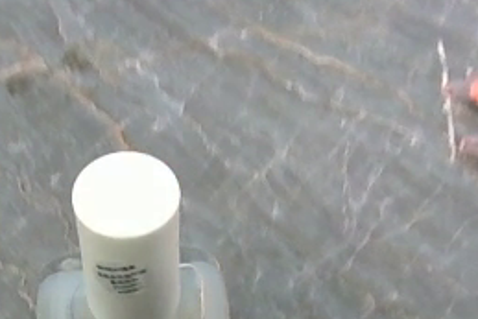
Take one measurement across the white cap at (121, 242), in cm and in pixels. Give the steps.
Actual size ≈ 1.4 cm
Endpoints: (80, 242), (178, 242)
Apparent size = 178 − 80 = 98 px
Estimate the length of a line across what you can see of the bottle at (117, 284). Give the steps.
Actual size ≈ 3.4 cm
Endpoints: (40, 289), (222, 278)
Apparent size = √((222 − 40)² + (289 − 278)²) = 182 px
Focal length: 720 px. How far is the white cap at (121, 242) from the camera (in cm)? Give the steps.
Depth = focal length × actual size ÷ apparent size = 720 × 1.4 ÷ 98 = 10.3 cm
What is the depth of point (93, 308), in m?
0.12
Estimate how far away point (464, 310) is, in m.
0.25
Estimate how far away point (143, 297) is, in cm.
11.3
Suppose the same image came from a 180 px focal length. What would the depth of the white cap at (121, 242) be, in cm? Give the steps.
Depth = focal length × actual size ÷ apparent size = 180 × 1.4 ÷ 98 = 2.6 cm
